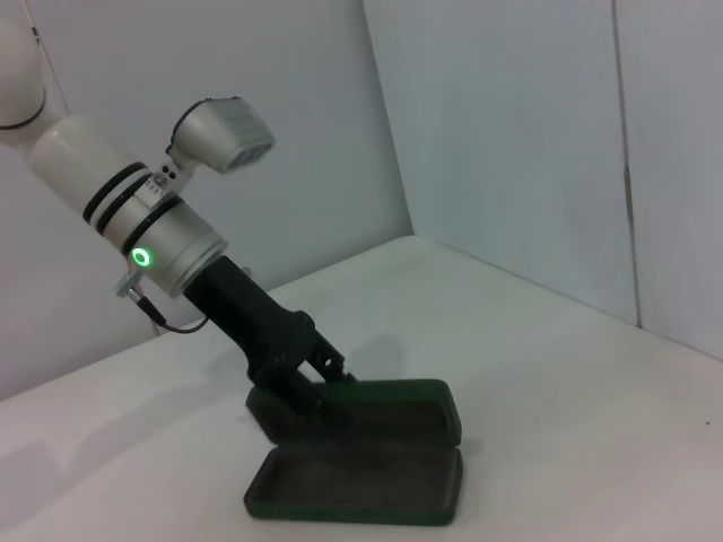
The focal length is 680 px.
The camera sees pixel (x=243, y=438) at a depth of 24 inches.
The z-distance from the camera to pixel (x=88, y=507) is 22 inches.
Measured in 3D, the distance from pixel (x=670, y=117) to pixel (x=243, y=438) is 17 inches.
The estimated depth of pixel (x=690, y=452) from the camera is 19 inches.
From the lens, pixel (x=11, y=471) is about 25 inches away.
